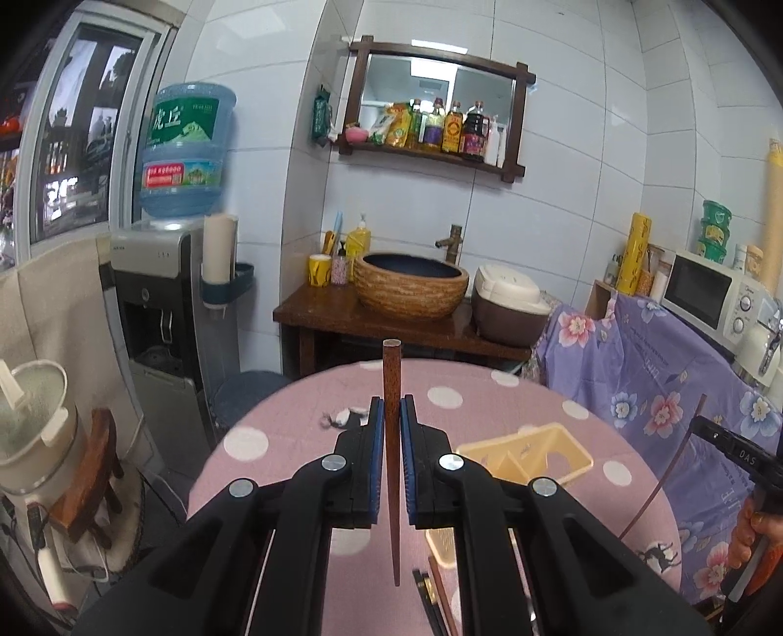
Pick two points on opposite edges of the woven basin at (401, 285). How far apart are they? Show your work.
Physical size ~ 34.2 cm
Edges: (354, 278), (464, 295)
Size in pixels = sqrt((464 - 354)**2 + (295 - 278)**2) = 111 px
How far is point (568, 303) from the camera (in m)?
1.263
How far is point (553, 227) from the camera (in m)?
1.131
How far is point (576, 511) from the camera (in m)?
0.049
